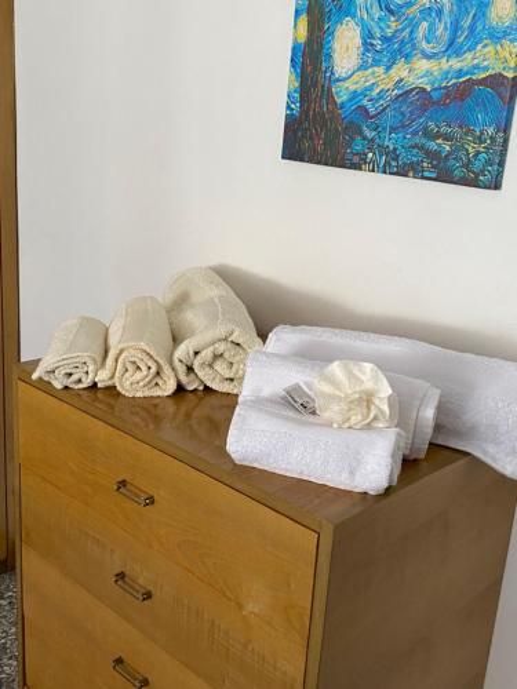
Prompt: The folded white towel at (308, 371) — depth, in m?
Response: It's roughly 2.086 meters from the lens.

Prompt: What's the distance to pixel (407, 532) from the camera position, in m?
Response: Looks like 1.993 meters.

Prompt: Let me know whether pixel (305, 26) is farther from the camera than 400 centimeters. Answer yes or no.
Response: No.

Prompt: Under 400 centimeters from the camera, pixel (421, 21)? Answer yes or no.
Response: Yes.

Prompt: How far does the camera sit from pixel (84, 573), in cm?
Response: Somewhere near 234.4 centimeters.

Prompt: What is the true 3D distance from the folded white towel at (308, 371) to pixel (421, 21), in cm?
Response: Just about 67.5 centimeters.

